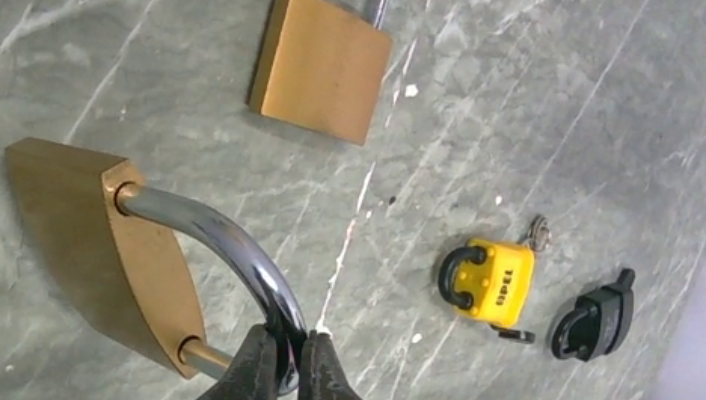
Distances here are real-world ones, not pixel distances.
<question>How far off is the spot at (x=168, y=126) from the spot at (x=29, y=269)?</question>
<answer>6.6 centimeters</answer>
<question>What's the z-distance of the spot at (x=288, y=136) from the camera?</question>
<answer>26.4 centimeters</answer>
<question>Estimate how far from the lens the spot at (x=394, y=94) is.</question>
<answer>30.3 centimeters</answer>
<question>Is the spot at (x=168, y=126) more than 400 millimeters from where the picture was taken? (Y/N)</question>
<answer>N</answer>
